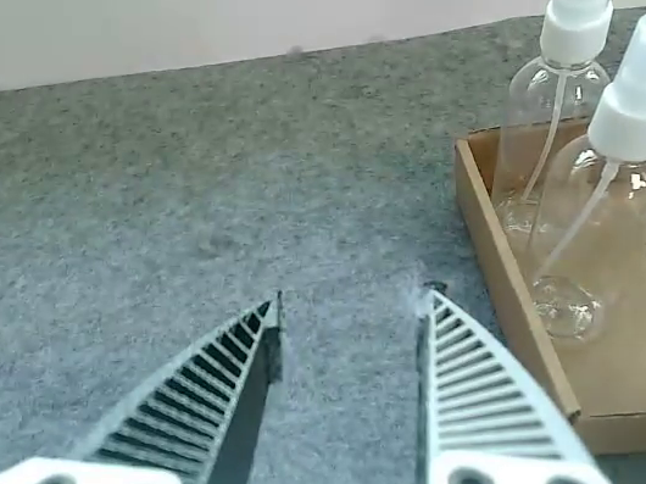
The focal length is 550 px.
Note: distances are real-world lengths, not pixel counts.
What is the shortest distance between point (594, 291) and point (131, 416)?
23.7cm

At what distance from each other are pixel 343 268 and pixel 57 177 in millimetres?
221

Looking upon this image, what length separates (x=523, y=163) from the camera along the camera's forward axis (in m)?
0.258

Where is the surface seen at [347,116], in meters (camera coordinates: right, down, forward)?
(0.017, -0.088, 0.383)

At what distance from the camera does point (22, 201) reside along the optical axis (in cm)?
36.4

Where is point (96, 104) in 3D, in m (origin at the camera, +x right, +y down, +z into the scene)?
(-0.181, -0.110, 0.432)

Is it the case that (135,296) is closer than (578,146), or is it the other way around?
(578,146)

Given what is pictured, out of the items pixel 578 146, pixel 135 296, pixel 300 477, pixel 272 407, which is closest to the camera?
pixel 578 146

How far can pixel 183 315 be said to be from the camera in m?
0.288

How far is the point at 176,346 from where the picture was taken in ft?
0.903

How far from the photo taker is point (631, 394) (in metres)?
0.234

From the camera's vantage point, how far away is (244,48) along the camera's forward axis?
0.444 meters

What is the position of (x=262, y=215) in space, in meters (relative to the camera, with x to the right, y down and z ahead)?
(-0.036, -0.016, 0.329)

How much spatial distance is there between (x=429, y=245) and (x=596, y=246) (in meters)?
0.091

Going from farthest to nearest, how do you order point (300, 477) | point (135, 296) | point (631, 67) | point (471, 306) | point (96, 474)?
point (135, 296), point (471, 306), point (300, 477), point (631, 67), point (96, 474)

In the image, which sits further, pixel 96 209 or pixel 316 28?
pixel 316 28

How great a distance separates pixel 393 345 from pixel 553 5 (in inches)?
6.12

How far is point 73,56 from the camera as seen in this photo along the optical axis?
445mm

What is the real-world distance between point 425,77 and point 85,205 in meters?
0.254

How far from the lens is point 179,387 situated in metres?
0.099

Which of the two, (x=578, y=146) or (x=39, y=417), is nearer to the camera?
(x=578, y=146)

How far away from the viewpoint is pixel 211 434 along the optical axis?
0.302 ft

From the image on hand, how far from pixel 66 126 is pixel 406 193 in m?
0.271
